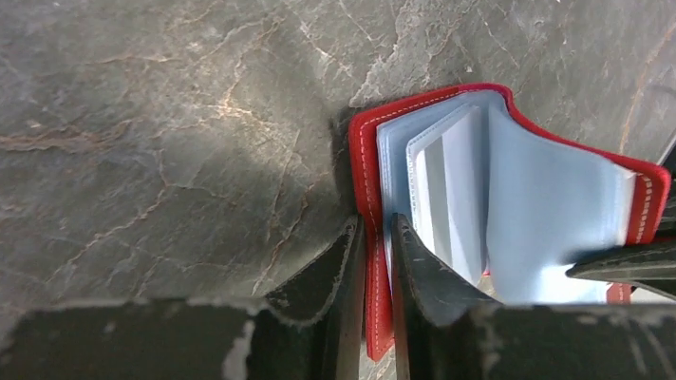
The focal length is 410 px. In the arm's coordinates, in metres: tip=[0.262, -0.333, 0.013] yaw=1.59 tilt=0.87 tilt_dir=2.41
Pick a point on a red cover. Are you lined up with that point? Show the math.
Red cover: at (652, 181)
Where the gripper would land, going straight down: (364, 216)
Error right in the image ≈ 0.045 m
Error up in the image ≈ 0.023 m
Image right, in the arm's axes = (cos(yaw), sin(yaw)) = (cos(1.59), sin(1.59)) = (-0.019, 1.000)
Image up, in the arm's axes = (-sin(yaw), cos(yaw)) = (-1.000, -0.019)
Move = error right × image right + error up × image up = 0.045 × (-0.019, 1.000) + 0.023 × (-1.000, -0.019) = (-0.024, 0.045) m
Goal = tip + move = (0.262, -0.333) + (-0.024, 0.045) = (0.238, -0.288) m
Length of the move = √((-0.024)² + 0.045²) = 0.051 m
Lined up (within 0.02 m)? 0.051 ≥ 0.02, so no
